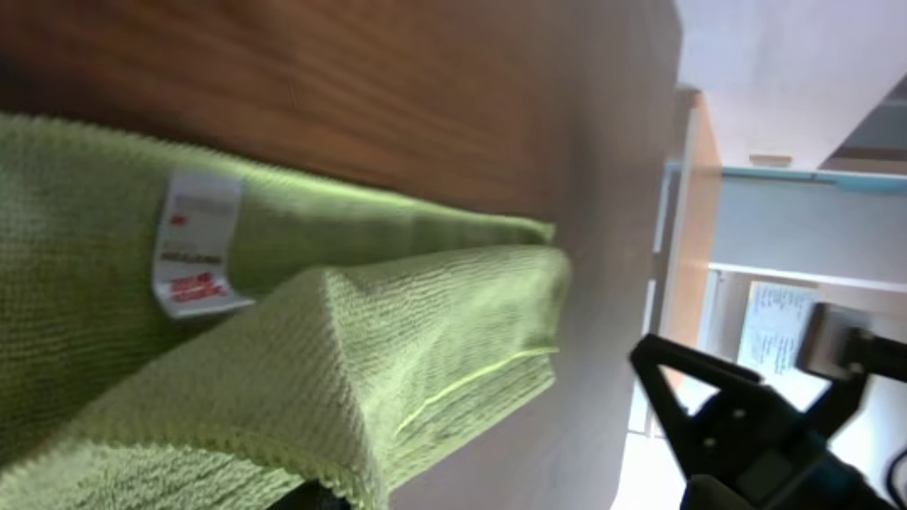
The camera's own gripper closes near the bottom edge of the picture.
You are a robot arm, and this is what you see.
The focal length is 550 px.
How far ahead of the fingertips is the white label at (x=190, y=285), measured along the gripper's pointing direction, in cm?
The white label at (x=190, y=285): 5.9 cm.
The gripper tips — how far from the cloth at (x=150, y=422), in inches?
That's about 2.5 in.
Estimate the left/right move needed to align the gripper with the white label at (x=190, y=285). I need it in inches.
It comes to 3.2 in to the left.
